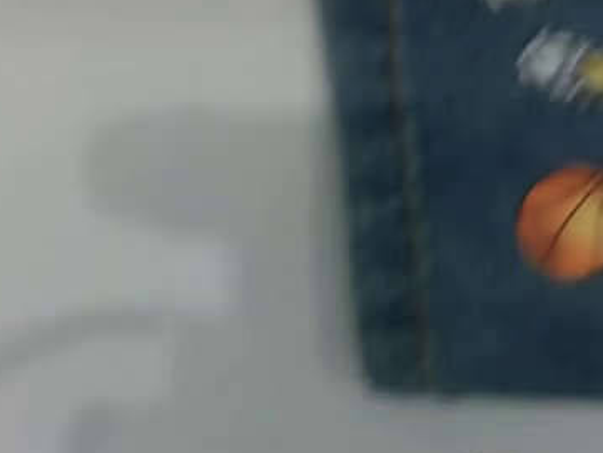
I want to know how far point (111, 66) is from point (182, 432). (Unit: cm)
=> ~9.0 centimeters
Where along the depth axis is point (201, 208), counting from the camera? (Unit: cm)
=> ~25.1 centimeters
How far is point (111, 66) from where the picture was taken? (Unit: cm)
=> ~25.0 centimeters
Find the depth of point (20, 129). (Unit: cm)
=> ~24.7 centimeters
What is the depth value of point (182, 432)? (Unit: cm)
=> ~24.7 centimeters
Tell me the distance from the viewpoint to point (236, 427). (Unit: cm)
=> ~24.9 centimeters
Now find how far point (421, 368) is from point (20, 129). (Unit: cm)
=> ~11.2 centimeters
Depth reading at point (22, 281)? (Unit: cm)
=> ~24.6 centimeters
